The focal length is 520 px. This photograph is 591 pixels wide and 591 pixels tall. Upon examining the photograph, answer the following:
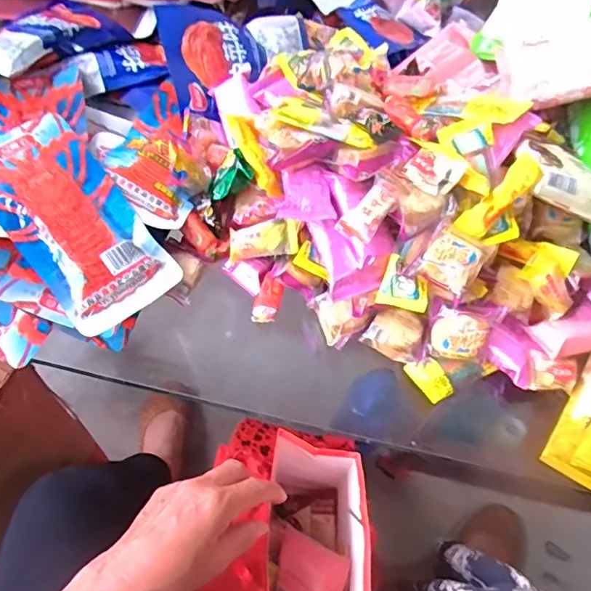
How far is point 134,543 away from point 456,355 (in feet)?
0.947

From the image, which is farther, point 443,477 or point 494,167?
point 443,477

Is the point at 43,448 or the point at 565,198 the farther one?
the point at 43,448

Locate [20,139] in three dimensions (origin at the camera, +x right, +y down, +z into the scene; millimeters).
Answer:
(-247, -137, 470)

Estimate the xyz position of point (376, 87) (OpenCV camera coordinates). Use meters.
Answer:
(0.069, -0.179, 0.496)

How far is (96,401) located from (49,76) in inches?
23.91

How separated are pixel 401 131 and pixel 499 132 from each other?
0.075m

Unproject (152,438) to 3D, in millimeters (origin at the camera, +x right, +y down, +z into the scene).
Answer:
(-234, 236, 805)

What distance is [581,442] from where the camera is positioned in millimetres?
404

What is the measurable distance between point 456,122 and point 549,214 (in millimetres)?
110

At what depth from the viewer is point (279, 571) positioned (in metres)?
0.545

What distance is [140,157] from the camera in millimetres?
490

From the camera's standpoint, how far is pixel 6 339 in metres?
0.426

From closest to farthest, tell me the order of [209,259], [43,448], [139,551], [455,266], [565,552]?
[139,551], [455,266], [209,259], [43,448], [565,552]

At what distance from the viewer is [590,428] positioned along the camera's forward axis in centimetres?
41.4

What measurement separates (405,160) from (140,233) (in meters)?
0.221

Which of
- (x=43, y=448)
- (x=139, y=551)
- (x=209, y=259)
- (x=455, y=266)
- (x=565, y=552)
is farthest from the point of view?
(x=565, y=552)

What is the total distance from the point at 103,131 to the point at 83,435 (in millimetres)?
371

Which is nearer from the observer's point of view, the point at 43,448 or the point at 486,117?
the point at 486,117

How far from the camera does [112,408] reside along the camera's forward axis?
95.5 cm

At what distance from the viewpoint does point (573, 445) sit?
0.402 m

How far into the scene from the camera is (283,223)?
45.1cm

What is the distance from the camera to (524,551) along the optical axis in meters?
0.823
